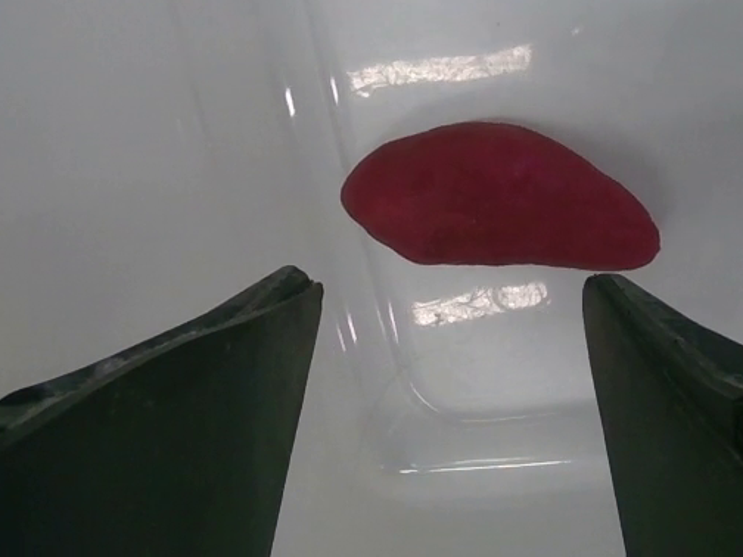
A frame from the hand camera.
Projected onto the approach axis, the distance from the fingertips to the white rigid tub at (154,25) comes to 14.1 centimeters.
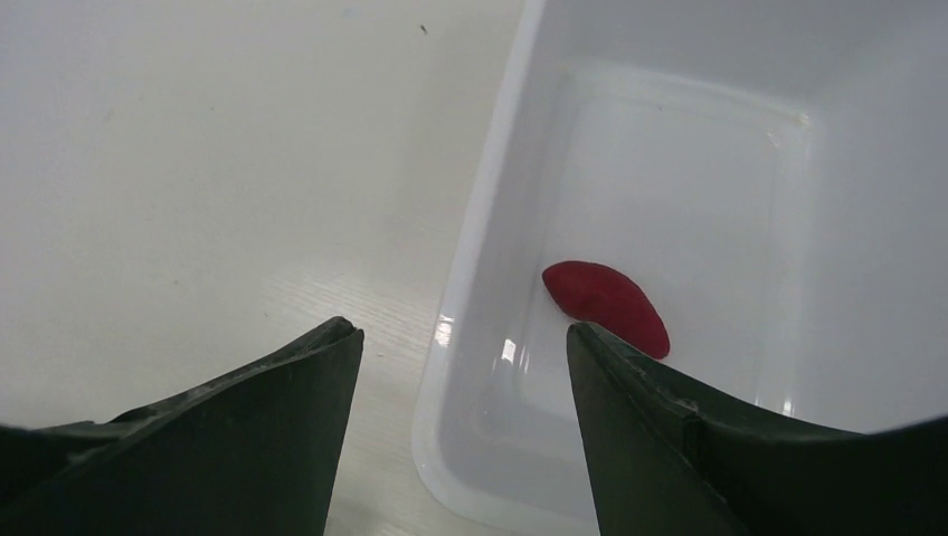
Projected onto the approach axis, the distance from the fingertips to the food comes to 14.4 centimeters.
